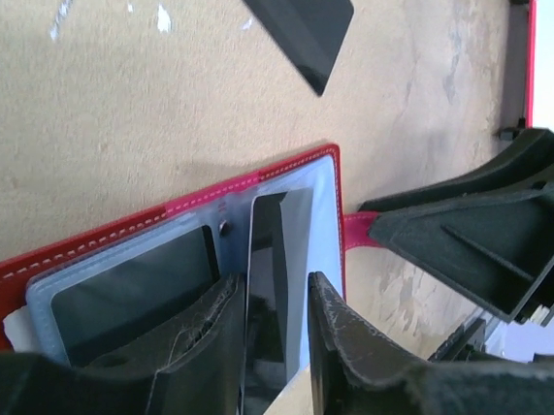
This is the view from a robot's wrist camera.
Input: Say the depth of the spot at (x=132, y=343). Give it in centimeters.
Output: 8.4 centimeters.
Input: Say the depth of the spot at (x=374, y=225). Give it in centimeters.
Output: 20.1 centimeters.
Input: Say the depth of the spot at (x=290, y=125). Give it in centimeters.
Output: 18.1 centimeters.
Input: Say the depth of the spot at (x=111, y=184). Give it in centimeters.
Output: 12.2 centimeters.
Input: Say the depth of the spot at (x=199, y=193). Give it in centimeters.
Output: 14.7 centimeters.
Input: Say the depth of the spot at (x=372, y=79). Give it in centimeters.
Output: 23.0 centimeters.
